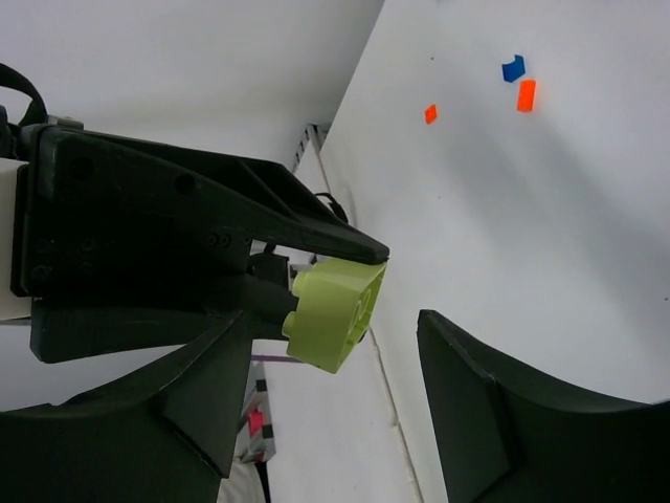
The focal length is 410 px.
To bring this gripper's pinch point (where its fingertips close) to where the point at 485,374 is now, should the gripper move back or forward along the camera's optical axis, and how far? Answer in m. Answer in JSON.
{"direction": "back", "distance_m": 0.064}

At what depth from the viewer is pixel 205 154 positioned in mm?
174

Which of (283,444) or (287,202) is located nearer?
(287,202)

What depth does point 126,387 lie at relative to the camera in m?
0.079

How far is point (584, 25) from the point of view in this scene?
0.984ft

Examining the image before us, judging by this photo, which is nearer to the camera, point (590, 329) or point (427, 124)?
point (590, 329)

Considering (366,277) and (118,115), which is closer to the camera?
(366,277)

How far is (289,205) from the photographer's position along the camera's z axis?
192mm

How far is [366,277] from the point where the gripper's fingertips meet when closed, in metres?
0.018

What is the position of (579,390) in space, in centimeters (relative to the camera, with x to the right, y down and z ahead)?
(4.3, 2.4, 7.4)

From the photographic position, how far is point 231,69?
0.682 m

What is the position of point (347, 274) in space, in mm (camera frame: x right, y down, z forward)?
(2, 6, 148)

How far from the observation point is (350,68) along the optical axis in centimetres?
72.8

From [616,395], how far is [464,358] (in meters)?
0.245

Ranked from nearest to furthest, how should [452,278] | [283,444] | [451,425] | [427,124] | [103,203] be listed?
[451,425] → [103,203] → [452,278] → [427,124] → [283,444]

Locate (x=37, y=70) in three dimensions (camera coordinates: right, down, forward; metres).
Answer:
(-0.463, -0.282, 0.618)

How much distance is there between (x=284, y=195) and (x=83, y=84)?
0.643 m

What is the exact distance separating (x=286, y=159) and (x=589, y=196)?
0.669 meters

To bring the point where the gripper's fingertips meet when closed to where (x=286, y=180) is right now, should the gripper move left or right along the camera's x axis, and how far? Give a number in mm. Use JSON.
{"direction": "left", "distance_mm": 24}

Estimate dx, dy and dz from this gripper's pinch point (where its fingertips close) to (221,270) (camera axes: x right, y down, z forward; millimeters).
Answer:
(-59, -14, 60)

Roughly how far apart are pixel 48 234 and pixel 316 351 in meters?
0.102

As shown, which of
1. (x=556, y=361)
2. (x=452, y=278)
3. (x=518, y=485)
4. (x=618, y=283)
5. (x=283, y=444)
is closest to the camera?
(x=518, y=485)

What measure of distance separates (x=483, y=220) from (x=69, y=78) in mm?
659

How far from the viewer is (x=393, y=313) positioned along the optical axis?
1.702ft

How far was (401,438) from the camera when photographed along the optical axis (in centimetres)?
48.8

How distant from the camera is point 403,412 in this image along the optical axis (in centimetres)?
49.0

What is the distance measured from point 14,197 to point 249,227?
0.263 feet
